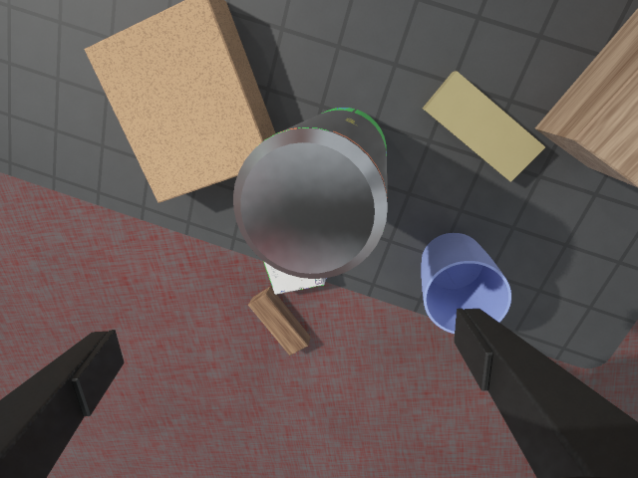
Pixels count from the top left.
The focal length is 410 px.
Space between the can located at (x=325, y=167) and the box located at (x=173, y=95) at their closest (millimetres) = 12
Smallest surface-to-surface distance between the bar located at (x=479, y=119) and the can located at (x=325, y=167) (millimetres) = 26
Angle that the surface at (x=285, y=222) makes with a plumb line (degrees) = 90
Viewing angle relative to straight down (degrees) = 22
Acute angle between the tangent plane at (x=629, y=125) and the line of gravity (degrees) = 90
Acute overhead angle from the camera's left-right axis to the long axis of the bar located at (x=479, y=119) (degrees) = 37
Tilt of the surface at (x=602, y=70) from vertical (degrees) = 0
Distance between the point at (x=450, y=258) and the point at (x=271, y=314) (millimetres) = 134
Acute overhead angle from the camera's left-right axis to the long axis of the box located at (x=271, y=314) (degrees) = 54
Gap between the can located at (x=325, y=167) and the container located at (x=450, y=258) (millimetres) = 53
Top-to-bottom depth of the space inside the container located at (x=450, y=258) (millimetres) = 49
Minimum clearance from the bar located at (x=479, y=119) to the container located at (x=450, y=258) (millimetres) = 41
